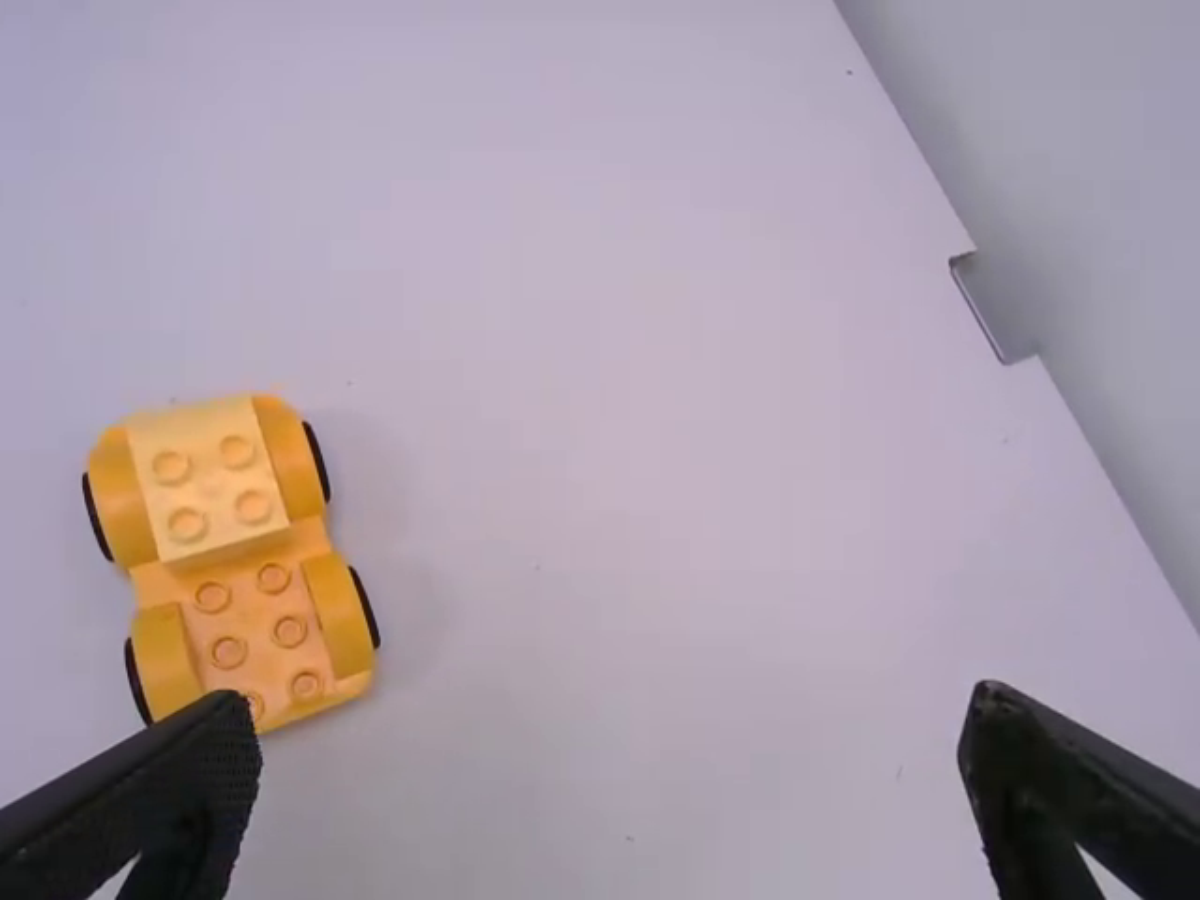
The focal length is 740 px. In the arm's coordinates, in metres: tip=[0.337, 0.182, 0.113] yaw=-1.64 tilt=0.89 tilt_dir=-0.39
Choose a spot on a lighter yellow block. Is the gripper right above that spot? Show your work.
Lighter yellow block: at (209, 479)
Going straight down, the gripper lands at: (434, 744)
Error right in the picture ≈ -0.069 m
Error up in the picture ≈ 0.064 m
Picture right, in the arm's axes = (cos(yaw), sin(yaw)) = (cos(-1.64), sin(-1.64)) = (-0.069, -0.998)
Picture up, in the arm's axes = (-sin(yaw), cos(yaw)) = (0.998, -0.069)
Move = error right * picture right + error up * picture up = -0.069 * (-0.069, -0.998) + 0.064 * (0.998, -0.069) = (0.069, 0.064) m
Target = tip + move = (0.337, 0.182) + (0.069, 0.064) = (0.406, 0.246) m
Distance to move = sqrt(0.069^2 + 0.064^2) = 0.094 m
Lined up (within 0.02 m)? 0.094 >= 0.02, so no
